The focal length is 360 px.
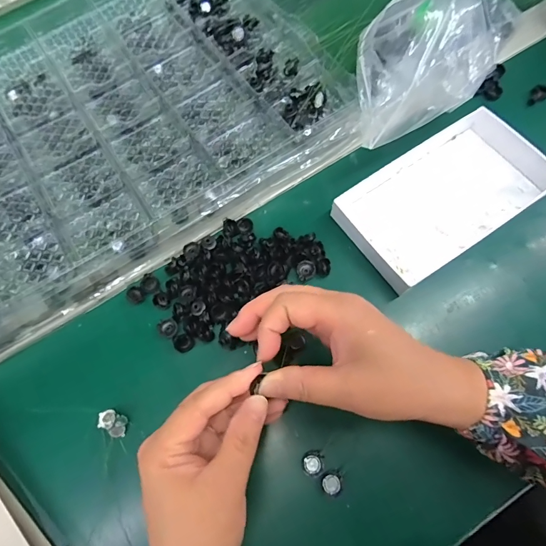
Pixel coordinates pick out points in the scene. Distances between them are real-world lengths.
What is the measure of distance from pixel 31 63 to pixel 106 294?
27.5 cm

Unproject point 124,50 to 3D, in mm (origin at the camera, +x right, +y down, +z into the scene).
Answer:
(-155, -231, 380)

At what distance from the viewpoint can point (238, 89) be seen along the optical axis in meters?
0.36

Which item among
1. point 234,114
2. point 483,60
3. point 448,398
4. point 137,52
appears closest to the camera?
point 448,398

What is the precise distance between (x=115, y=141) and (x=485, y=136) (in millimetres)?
355

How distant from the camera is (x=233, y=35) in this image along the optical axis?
376 millimetres

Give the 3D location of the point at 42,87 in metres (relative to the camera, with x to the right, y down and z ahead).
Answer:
(-0.242, -0.194, 0.379)

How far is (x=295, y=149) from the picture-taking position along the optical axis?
0.33 m

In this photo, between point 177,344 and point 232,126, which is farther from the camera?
point 232,126

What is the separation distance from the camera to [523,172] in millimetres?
347

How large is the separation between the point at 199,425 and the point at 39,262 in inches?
8.14

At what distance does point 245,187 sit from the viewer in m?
0.32

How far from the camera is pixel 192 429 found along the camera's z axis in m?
0.20

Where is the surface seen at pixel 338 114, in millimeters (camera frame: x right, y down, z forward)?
(60, -145, 342)

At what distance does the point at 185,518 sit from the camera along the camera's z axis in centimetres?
18.3

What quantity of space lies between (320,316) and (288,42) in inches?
12.05

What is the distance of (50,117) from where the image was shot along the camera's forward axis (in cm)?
36.3

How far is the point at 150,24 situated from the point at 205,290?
1.063 feet

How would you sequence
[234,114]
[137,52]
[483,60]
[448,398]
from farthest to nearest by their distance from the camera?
1. [137,52]
2. [234,114]
3. [483,60]
4. [448,398]

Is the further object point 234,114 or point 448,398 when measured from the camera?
point 234,114

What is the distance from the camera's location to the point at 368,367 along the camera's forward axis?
199 millimetres

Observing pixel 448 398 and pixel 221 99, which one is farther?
pixel 221 99

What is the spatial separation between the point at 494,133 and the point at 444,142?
42 millimetres
